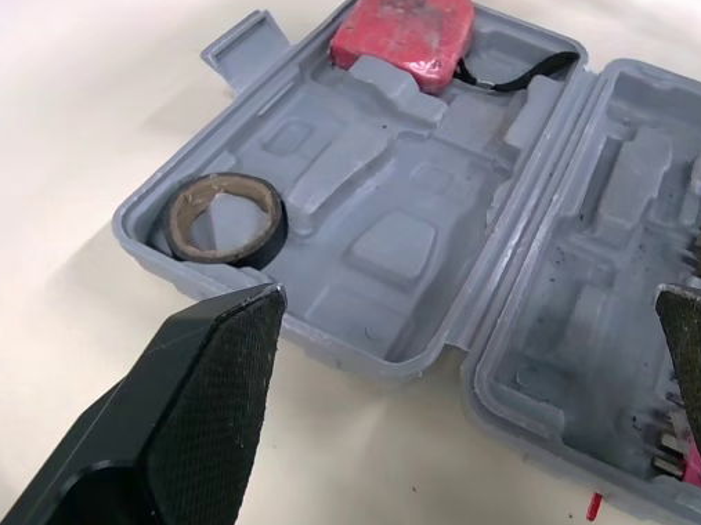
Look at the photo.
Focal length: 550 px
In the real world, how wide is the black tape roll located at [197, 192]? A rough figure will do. 4 cm
